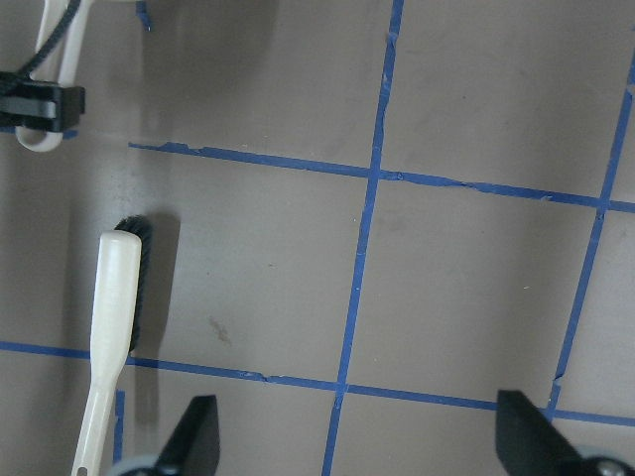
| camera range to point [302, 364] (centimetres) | 51 |
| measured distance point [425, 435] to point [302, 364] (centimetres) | 17 |
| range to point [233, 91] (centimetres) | 46 |
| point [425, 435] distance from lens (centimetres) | 53 |
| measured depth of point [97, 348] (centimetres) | 43 |
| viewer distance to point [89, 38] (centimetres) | 45 |
